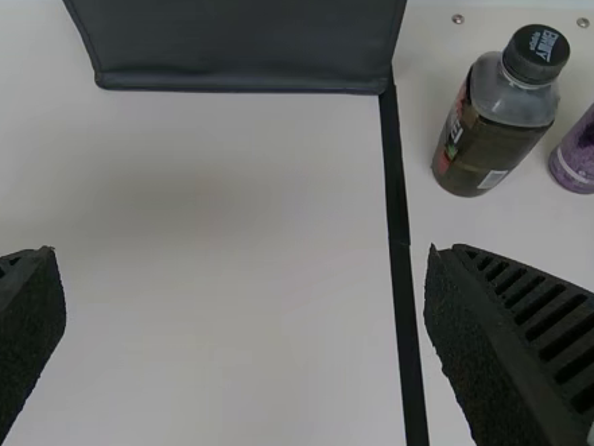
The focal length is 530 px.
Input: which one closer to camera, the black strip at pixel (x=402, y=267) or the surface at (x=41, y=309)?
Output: The surface at (x=41, y=309).
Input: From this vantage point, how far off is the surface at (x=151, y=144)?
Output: 50.9 cm.
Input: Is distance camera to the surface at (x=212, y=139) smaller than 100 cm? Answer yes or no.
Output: Yes.
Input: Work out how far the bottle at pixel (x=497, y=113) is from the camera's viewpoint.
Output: 39.1 cm.
